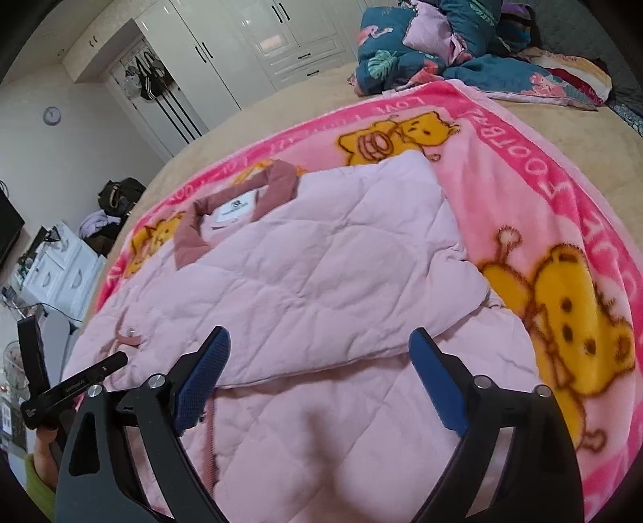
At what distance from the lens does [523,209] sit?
19.6cm

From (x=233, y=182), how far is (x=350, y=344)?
47.6 centimetres

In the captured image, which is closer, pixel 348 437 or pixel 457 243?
pixel 348 437

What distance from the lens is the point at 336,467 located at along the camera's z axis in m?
0.12

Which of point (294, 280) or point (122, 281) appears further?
point (122, 281)

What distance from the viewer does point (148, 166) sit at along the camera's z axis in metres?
2.39

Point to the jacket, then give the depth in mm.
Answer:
(321,272), 190 mm

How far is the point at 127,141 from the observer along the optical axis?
2.05 meters

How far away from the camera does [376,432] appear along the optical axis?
0.415 feet

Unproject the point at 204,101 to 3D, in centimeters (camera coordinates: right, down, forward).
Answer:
(-115.0, -162.3, 186.1)

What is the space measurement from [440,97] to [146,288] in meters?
0.72

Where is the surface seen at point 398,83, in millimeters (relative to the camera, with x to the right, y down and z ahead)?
(224, -517, 542)

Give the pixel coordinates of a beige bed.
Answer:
[281,108]

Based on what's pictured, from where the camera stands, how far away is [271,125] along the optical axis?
758 millimetres

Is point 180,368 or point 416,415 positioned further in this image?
point 416,415

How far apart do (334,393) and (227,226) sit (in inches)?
11.64

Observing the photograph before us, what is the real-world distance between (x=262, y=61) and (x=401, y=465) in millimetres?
2644

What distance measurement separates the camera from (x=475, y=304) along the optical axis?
144 millimetres

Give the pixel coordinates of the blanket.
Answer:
(543, 169)

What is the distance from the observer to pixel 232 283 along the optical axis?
216mm
